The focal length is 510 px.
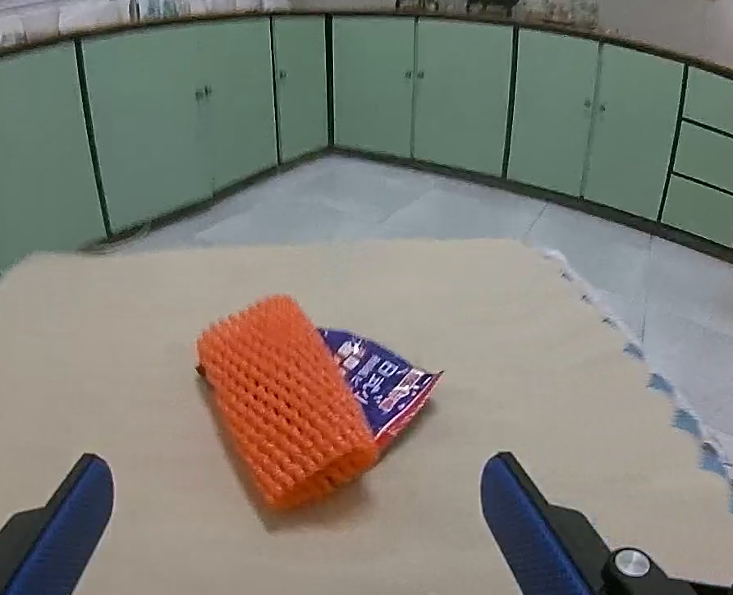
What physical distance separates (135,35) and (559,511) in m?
1.785

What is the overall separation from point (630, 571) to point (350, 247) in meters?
0.425

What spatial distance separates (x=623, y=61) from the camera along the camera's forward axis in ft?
5.560

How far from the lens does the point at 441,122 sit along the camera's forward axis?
7.397ft

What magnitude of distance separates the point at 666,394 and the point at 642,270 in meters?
1.589

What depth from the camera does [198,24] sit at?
5.258 feet

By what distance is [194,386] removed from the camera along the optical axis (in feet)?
0.993

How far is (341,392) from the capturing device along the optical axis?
0.828ft

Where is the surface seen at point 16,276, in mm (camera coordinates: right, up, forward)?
(-351, 27, 422)

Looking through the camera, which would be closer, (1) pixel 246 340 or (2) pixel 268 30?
(1) pixel 246 340

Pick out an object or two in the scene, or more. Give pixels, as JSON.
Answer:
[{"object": "orange foam fruit net", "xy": [286, 400]}]

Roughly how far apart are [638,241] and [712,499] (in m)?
1.929

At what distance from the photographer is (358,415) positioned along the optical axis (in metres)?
0.242

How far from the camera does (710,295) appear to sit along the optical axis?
5.054 feet

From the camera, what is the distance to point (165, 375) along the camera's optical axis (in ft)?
1.017

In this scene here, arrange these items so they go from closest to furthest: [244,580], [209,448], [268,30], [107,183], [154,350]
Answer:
1. [244,580]
2. [209,448]
3. [154,350]
4. [107,183]
5. [268,30]

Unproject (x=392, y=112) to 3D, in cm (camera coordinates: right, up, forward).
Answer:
(14.5, 90.4, 235.3)

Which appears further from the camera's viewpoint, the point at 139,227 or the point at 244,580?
the point at 139,227
